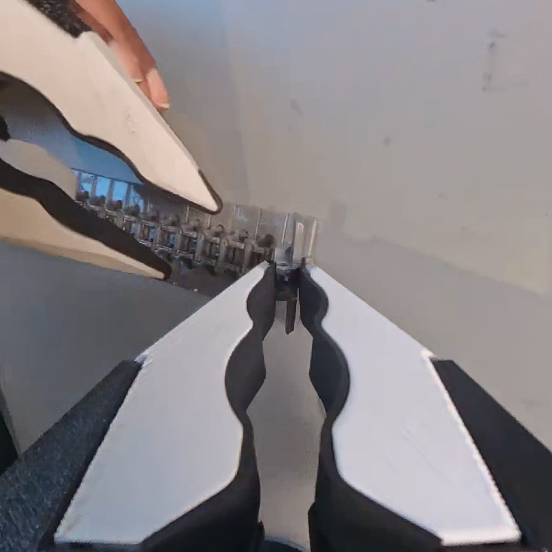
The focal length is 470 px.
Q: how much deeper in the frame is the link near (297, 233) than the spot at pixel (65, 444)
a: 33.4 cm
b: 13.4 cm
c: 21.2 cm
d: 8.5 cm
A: d: 8.5 cm
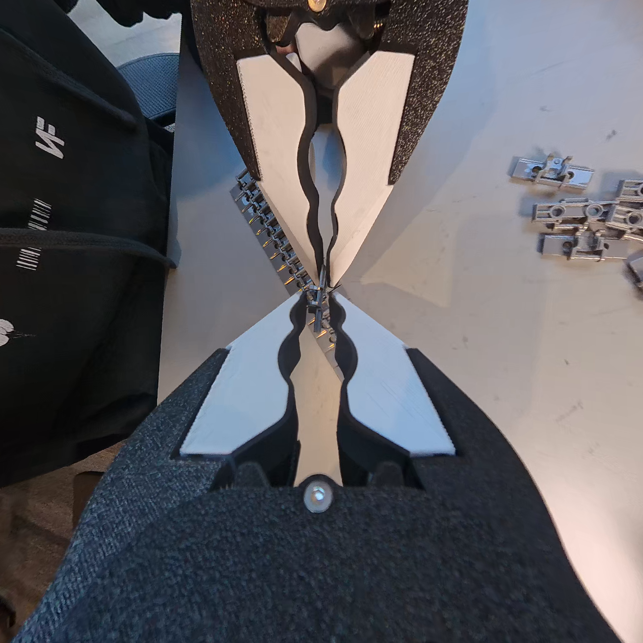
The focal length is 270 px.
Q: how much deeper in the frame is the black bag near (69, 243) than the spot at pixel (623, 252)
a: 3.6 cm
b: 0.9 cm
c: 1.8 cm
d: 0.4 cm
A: a: 3.6 cm
